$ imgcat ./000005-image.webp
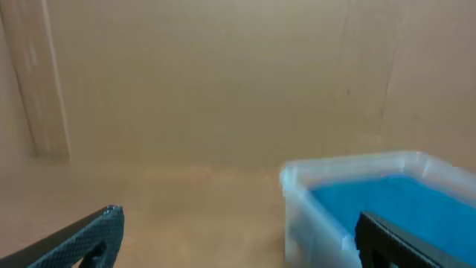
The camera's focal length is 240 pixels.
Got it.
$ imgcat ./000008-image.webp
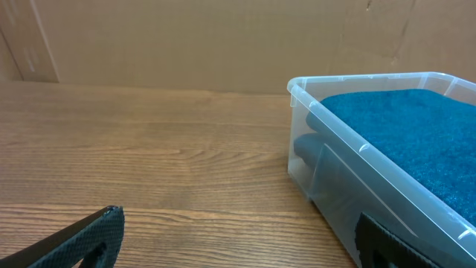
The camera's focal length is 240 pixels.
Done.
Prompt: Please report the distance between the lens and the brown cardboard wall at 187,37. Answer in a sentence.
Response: The distance from the camera to the brown cardboard wall at 187,37 is 54.5 cm.

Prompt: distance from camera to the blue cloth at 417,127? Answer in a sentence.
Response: Measured from the camera, the blue cloth at 417,127 is 23.9 cm away.

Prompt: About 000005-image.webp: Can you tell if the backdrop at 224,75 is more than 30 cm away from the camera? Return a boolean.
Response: true

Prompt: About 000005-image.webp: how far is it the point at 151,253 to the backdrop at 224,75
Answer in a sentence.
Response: The straight-line distance between the point at 151,253 and the backdrop at 224,75 is 40.4 cm.

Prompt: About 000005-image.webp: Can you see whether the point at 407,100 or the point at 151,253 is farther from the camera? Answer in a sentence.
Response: Comparing the point at 151,253 and the point at 407,100, the more distant object is the point at 407,100.

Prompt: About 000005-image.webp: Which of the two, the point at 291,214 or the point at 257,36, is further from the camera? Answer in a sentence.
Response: Of the point at 291,214 and the point at 257,36, the one farther from the camera is the point at 257,36.

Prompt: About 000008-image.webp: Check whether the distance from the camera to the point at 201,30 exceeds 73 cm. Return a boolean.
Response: false

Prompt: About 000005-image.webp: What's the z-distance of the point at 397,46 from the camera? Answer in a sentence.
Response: The point at 397,46 lies at roughly 57.7 cm from the camera.

